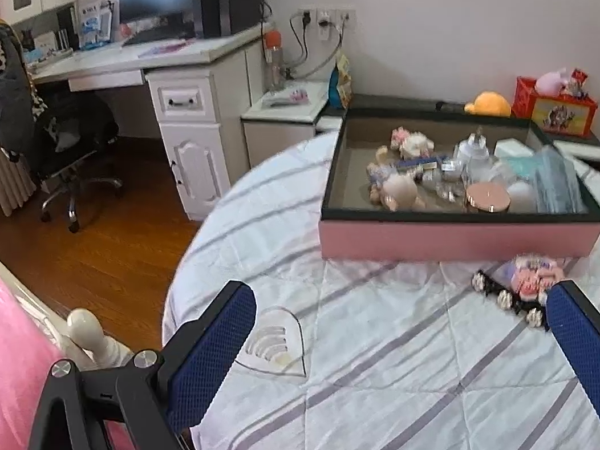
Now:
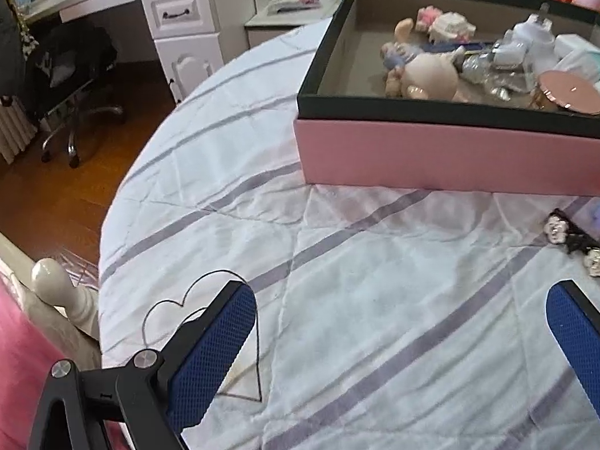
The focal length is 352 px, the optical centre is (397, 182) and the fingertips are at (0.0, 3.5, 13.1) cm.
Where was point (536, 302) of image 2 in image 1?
[464, 322]
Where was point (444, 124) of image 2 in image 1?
[407, 221]
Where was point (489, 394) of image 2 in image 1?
[434, 369]
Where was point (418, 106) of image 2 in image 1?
[390, 214]
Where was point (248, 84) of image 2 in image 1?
[274, 190]
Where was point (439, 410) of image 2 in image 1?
[406, 377]
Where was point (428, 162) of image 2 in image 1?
[398, 245]
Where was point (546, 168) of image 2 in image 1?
[474, 245]
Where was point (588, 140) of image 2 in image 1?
[502, 225]
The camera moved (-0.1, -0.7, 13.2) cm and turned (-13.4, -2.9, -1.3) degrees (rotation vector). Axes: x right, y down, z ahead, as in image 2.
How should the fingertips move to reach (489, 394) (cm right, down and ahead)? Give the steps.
Match in image 1: (434, 369)
Lens distortion: large, but it mostly cancels out here
Corrected for the turn = (434, 369) rotated by (13.4, 2.9, 1.3) degrees = (445, 275)
Shift in y = 275 - 394 = -119 px
Pixels from centre = 275 - 182 = 93 px
Depth = (focal length * move down - pixels from centre * move ahead) / shift = (352 * (-0.7) - 93 * 13.2) / (-119) = (-246.4 - 1227.6) / (-119) = -1474 / (-119) = 12.4 cm
Right of the camera ~ 3.8 cm
Down from the camera ~ 8.8 cm
From the fingertips = (right, down, depth) - fingertips = (3.8, 8.8, 12.4) - (0.0, 3.5, 13.1) = (3.8, 5.3, -0.7) cm
Would the fingertips close on that exact spot? no
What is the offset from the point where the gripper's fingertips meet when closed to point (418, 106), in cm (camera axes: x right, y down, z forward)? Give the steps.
Match in image 1: (390, 214)
Lens distortion: small
Corrected for the turn = (390, 214) rotated by (13.4, 2.9, 1.3) degrees = (408, 131)
Shift in y = 131 - 106 = 25 px
Pixels from centre = 131 - 182 = -51 px
Depth = (focal length * move down - pixels from centre * move ahead) / shift = (352 * (-0.7) - (-51) * 13.2) / 25 = (-246.4 - (-673.2)) / 25 = 426.8 / 25 = 17.1 cm
Right of the camera = (x - centre x) * depth / focal length = (418 - 397) * 17.1 / 352 = 1.0 cm
Down from the camera = (y - centre y) * depth / focal length = (106 - 182) * 17.1 / 352 = -3.7 cm
From the fingertips = (right, down, depth) - fingertips = (1.0, -3.7, 17.1) - (0.0, 3.5, 13.1) = (1.0, -7.2, 4.0) cm
Would the fingertips close on that exact spot? no
